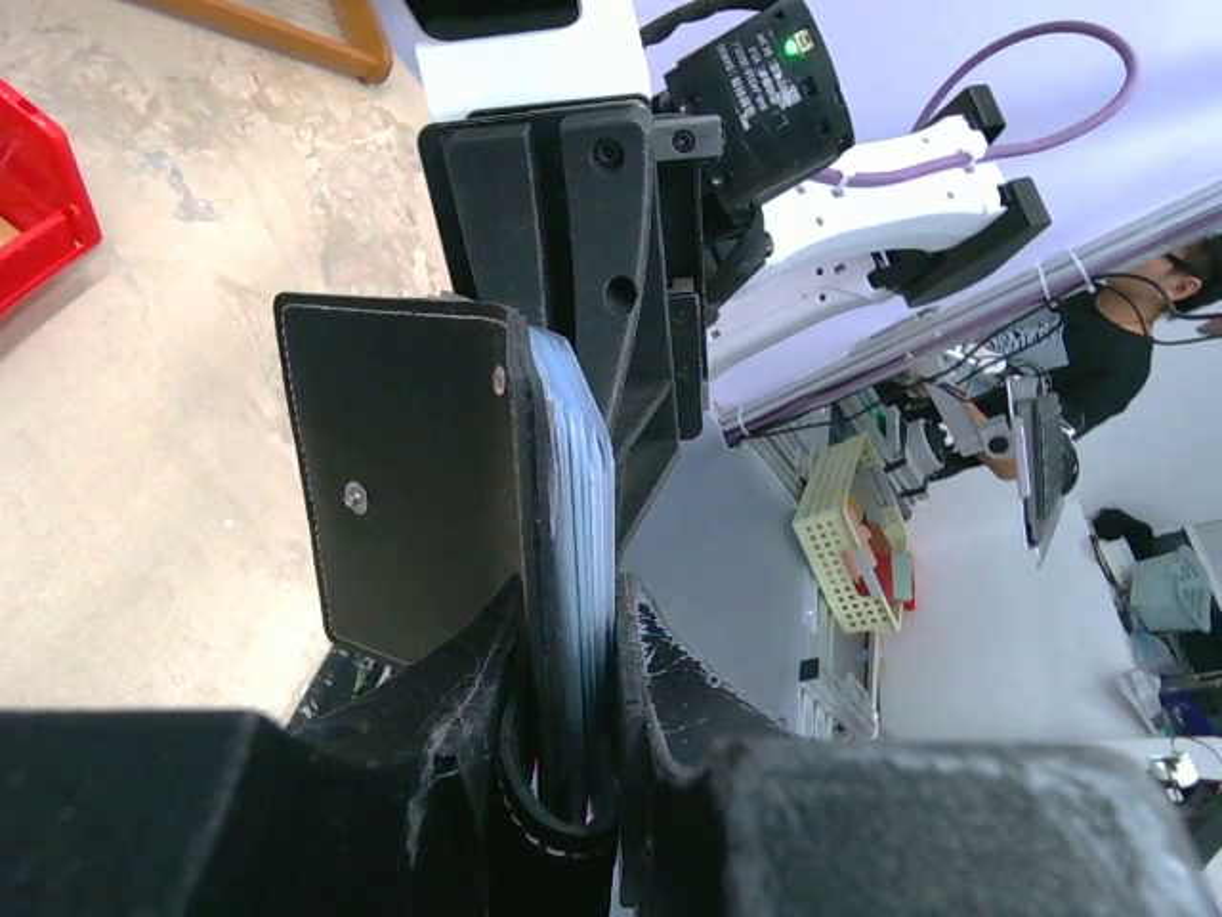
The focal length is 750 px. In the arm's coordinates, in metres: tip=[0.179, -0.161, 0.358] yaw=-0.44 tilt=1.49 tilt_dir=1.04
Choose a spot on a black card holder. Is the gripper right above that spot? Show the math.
Black card holder: at (400, 478)
Where the gripper would land: (37, 817)
Error right in the picture: about -0.025 m, after correcting for the viewing angle (in raw pixels, the point is right of the landing spot)
Error up in the picture: about 0.030 m
Picture right, in the arm's axes = (cos(yaw), sin(yaw)) = (cos(-0.44), sin(-0.44)) = (0.905, -0.426)
Picture up, in the arm's axes = (-sin(yaw), cos(yaw)) = (0.426, 0.905)
Move = error right * picture right + error up * picture up = -0.025 * (0.905, -0.426) + 0.030 * (0.426, 0.905) = (-0.010, 0.038) m
Target = tip + move = (0.179, -0.161) + (-0.010, 0.038) = (0.169, -0.123) m
Length of the move = sqrt((-0.010)^2 + 0.038^2) = 0.039 m
Lined up (within 0.02 m)? 0.039 >= 0.02, so no
